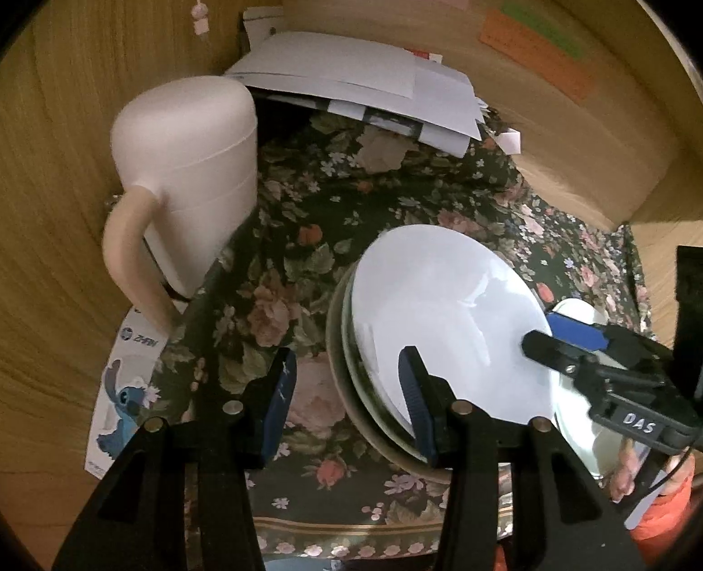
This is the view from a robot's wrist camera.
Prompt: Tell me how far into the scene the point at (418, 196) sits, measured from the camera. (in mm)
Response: 303

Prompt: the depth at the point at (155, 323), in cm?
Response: 12.1

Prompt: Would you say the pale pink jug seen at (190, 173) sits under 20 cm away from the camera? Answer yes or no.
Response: yes

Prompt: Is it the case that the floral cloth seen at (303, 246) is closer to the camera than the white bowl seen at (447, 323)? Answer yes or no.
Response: no

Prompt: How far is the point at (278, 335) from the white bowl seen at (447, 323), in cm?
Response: 11.8

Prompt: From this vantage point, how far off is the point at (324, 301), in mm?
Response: 203

